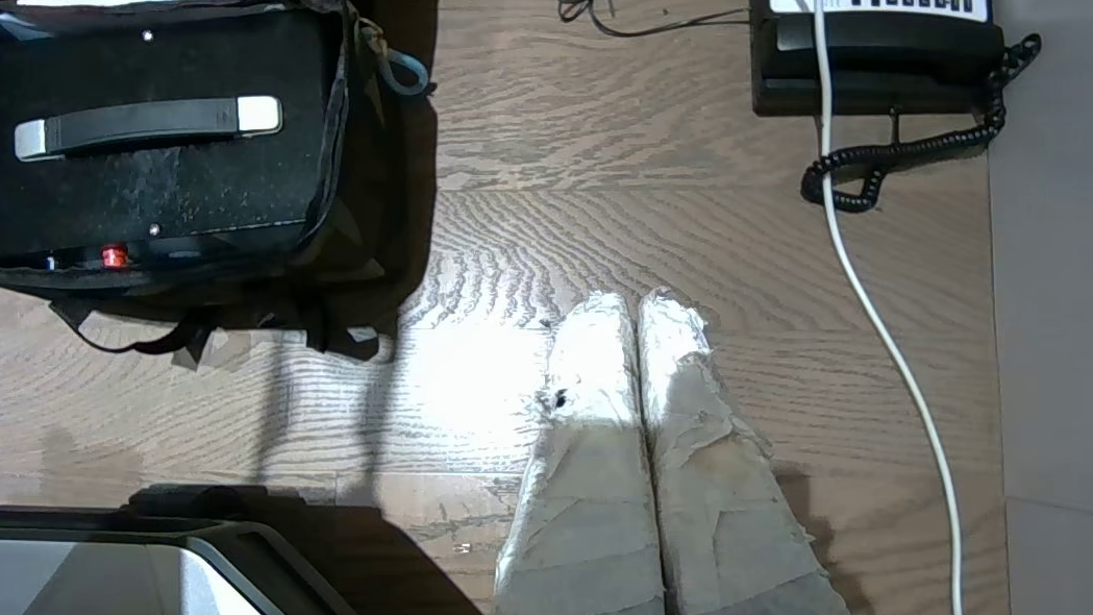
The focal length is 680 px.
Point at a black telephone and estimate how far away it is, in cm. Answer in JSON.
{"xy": [925, 60], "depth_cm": 58.1}
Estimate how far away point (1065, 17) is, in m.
0.52
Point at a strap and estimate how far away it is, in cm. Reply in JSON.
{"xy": [193, 329], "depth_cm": 63.4}
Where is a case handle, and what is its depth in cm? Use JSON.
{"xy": [124, 126], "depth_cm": 48.6}
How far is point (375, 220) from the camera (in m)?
0.56
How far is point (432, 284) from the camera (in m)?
0.64
